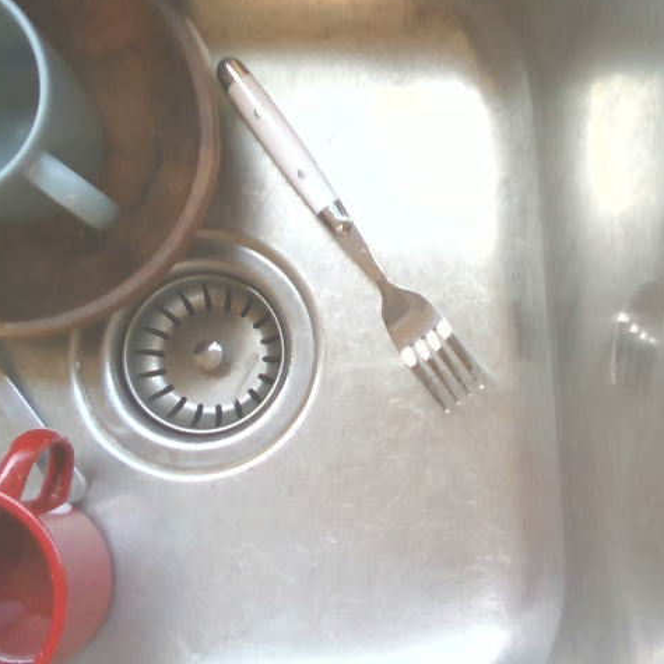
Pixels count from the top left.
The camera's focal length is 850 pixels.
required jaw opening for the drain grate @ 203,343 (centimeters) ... 8
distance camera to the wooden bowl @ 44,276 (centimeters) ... 40
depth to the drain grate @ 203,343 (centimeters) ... 42
